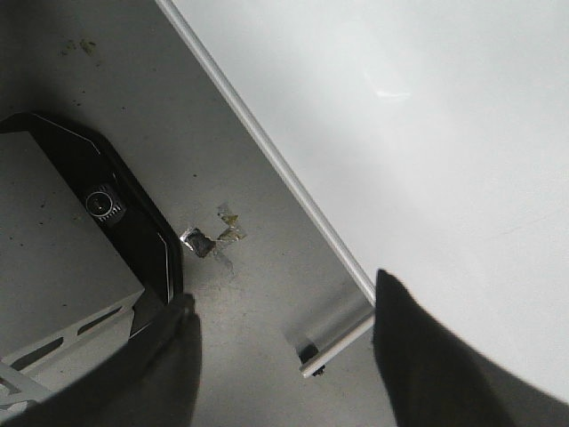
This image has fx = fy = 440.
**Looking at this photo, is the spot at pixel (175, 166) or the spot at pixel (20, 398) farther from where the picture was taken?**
spot at pixel (175, 166)

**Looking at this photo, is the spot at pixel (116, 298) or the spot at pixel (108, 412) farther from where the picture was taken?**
spot at pixel (116, 298)

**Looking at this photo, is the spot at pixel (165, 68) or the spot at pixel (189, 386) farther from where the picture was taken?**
spot at pixel (165, 68)

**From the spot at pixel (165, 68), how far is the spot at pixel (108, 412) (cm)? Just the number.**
107.8

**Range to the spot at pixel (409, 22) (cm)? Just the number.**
27.4

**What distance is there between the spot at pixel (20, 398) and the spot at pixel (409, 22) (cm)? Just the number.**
44.7

